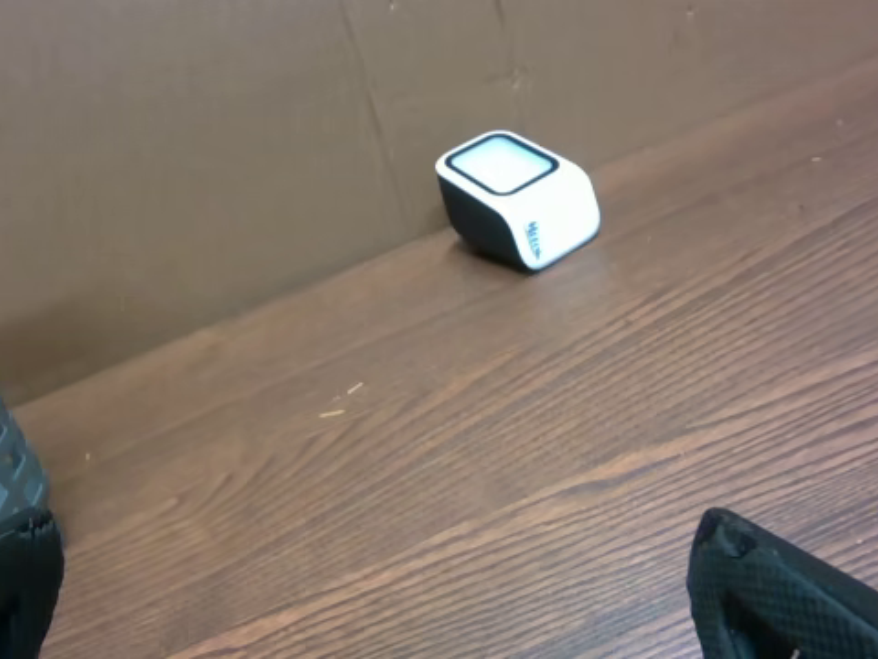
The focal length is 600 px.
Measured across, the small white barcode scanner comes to 0.12m.
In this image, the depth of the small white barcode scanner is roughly 0.49m.
